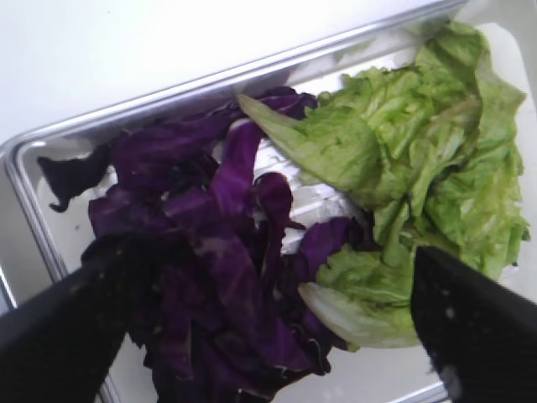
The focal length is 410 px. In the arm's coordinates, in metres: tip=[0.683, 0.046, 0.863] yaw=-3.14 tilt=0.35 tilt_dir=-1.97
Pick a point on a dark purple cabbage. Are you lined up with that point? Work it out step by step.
Dark purple cabbage: at (210, 276)
Going straight down, the gripper lands at: (254, 245)
Gap right in the picture: about -0.018 m
Gap up in the picture: about -0.008 m
Picture right, in the arm's axes = (cos(yaw), sin(yaw)) = (cos(-3.14), sin(-3.14)) = (-1.000, -0.002)
Picture up, in the arm's axes = (-sin(yaw), cos(yaw)) = (0.002, -1.000)
Move = gap right * picture right + gap up * picture up = -0.018 * (-1.000, -0.002) + (-0.008) * (0.002, -1.000) = (0.018, 0.008) m
Goal = tip + move = (0.683, 0.046) + (0.018, 0.008) = (0.701, 0.054) m
Length of the move = sqrt(0.018^2 + 0.008^2) = 0.01970 m
Lined up (within 0.02 m)? 0.01970 < 0.02, so yes
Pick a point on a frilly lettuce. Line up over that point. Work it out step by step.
Frilly lettuce: at (420, 175)
Going straight down, the gripper lands at: (254, 245)
Gap right in the picture: about 0.065 m
Gap up in the picture: about 0.029 m
Picture right, in the arm's axes = (cos(yaw), sin(yaw)) = (cos(-3.14), sin(-3.14)) = (-1.000, -0.002)
Picture up, in the arm's axes = (-sin(yaw), cos(yaw)) = (0.002, -1.000)
Move = gap right * picture right + gap up * picture up = 0.065 * (-1.000, -0.002) + 0.029 * (0.002, -1.000) = (-0.065, -0.029) m
Goal = tip + move = (0.683, 0.046) + (-0.065, -0.029) = (0.618, 0.017) m
Length of the move = sqrt((-0.065)^2 + (-0.029)^2) = 0.071 m
Lined up already (within 0.02 m)? 0.071 >= 0.02, so no
